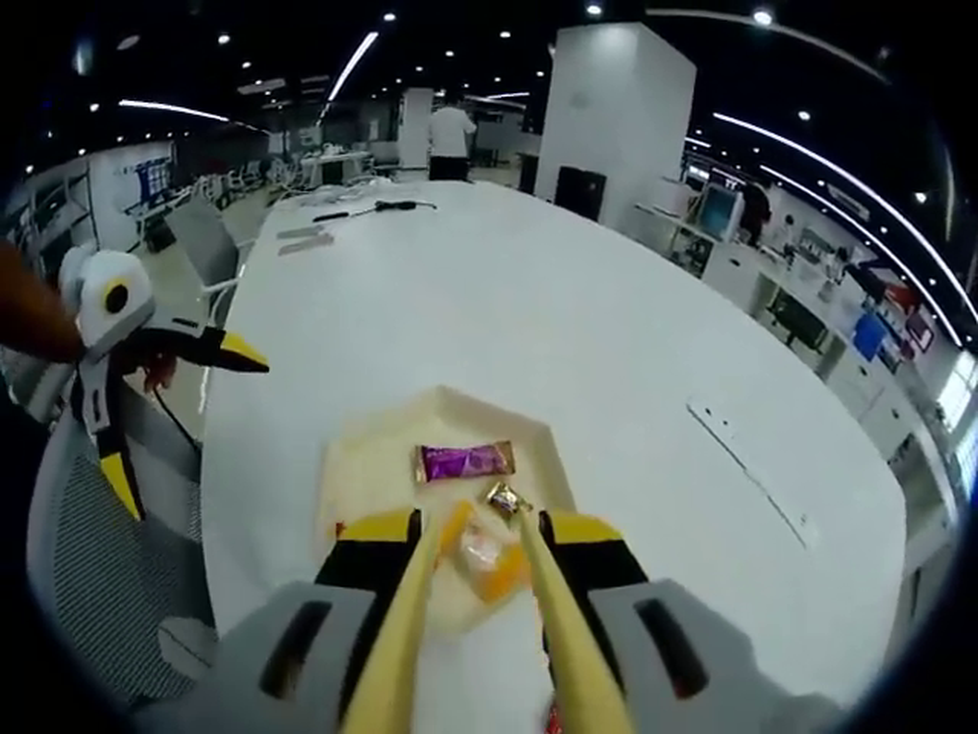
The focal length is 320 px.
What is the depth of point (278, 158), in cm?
427.9
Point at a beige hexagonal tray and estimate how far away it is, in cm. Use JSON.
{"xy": [369, 465], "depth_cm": 26.7}
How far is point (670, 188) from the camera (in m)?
1.891
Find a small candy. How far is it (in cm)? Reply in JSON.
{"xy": [486, 459], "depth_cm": 26.9}
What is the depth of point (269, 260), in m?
0.598
